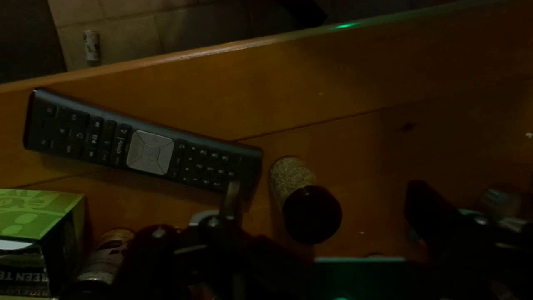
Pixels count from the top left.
Operator: how long the black remote control in real life
Measure in millimeters. Just the number.
Robot: 195
Operator: Range to the black remote control (millimeters)? Just the number.
Robot: 251
Operator: I'd like to know the width of the black remote control. Measure in millimeters. Just the number.
Robot: 44
